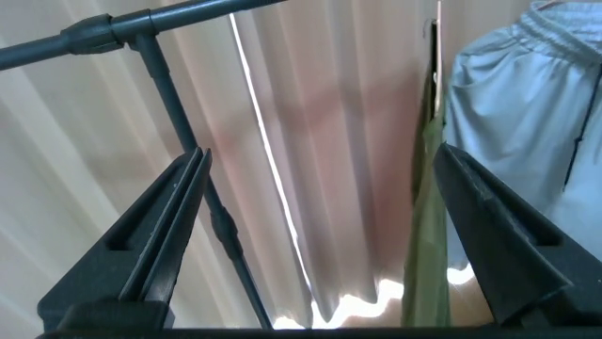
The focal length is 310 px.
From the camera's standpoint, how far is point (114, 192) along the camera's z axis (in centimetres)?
62.5

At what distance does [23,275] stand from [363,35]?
2.923 ft

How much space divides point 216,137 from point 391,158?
405 mm

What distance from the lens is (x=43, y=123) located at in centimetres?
52.9

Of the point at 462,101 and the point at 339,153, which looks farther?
the point at 339,153

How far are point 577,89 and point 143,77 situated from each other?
68.3 cm

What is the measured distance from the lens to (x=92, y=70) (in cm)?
49.9

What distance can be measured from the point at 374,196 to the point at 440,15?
1.386 ft

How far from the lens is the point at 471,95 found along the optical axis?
1.602 ft

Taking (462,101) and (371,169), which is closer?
(462,101)

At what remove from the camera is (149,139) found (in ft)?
1.907

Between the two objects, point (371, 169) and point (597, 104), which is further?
point (371, 169)

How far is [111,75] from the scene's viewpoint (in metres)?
0.510

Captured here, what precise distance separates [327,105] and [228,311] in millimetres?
679

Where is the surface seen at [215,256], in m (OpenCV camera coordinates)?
(-0.210, 0.226, 0.783)

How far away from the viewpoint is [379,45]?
1.900 ft

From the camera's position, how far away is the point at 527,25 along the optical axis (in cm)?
44.2

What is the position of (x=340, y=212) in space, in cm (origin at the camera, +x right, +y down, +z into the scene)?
(10.8, 11.3, 79.0)

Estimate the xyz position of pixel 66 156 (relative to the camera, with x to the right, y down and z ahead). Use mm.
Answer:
(-431, -21, 567)

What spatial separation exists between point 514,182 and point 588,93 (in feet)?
0.554

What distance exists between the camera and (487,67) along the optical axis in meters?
0.474
